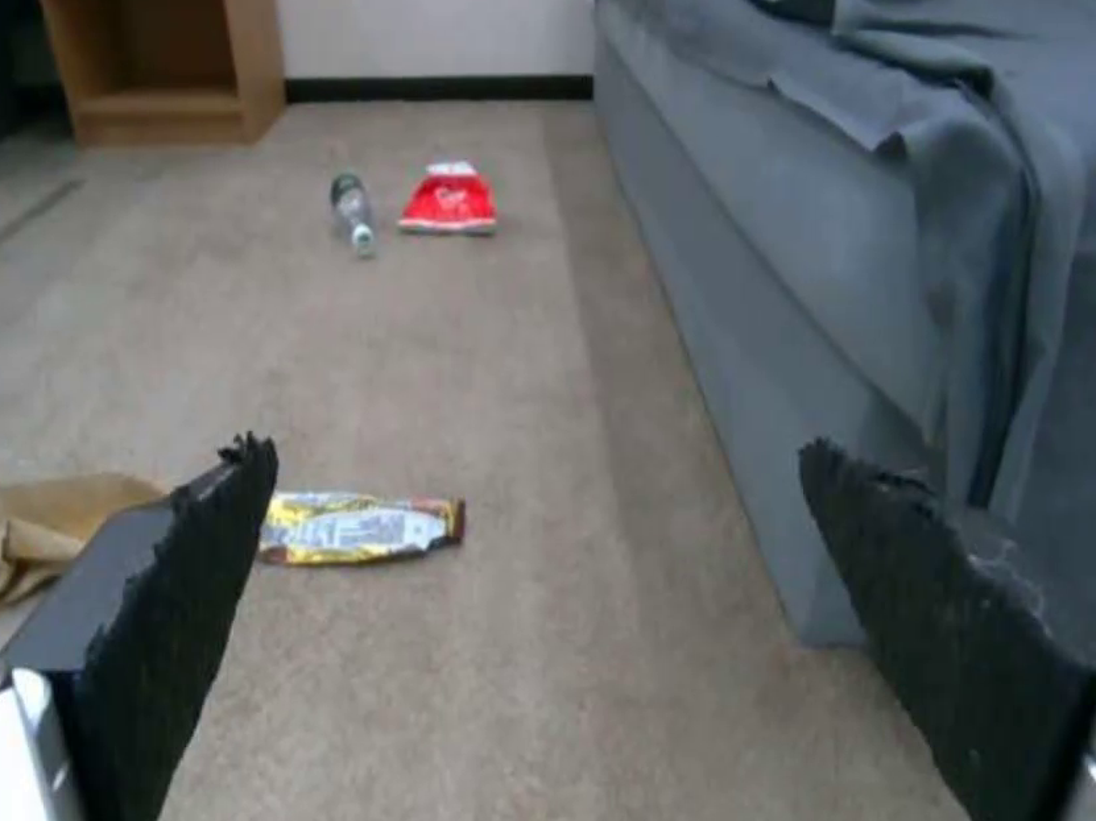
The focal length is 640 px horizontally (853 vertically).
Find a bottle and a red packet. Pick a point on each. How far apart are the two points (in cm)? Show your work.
Bottle: pixel (348, 197), depth ≈ 102.2 cm
Red packet: pixel (454, 200), depth ≈ 105.2 cm
Difference in the image plane ≈ 16.7 cm
Depth difference = 105.2 - 102.2 = 3.0 cm
Straight-line distance = √(difference in the image plane² + depth difference²) = √(16.7² + 3.0²) = 17.0 cm
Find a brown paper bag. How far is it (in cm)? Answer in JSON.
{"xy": [36, 523], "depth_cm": 51.7}
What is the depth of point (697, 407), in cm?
70.8
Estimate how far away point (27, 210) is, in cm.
115.4
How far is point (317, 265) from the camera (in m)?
0.980
